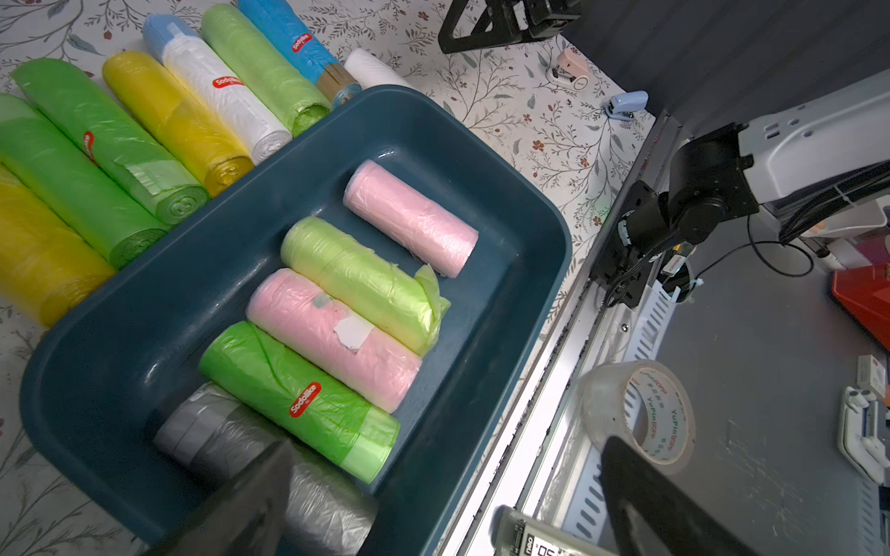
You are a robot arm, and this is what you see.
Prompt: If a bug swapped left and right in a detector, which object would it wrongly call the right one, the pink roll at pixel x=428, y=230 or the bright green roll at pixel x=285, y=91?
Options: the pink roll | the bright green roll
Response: the bright green roll

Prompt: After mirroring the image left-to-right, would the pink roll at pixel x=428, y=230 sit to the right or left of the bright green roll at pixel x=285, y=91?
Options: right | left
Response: left

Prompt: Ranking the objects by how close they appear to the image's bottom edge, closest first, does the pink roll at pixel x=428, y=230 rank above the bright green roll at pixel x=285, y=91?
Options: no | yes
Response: yes

